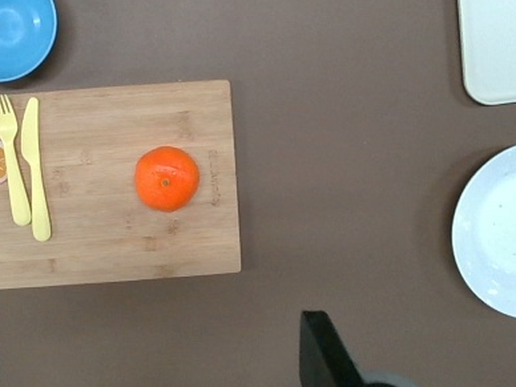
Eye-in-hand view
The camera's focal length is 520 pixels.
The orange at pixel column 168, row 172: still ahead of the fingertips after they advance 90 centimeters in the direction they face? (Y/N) N
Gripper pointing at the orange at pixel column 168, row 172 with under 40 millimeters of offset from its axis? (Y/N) Y
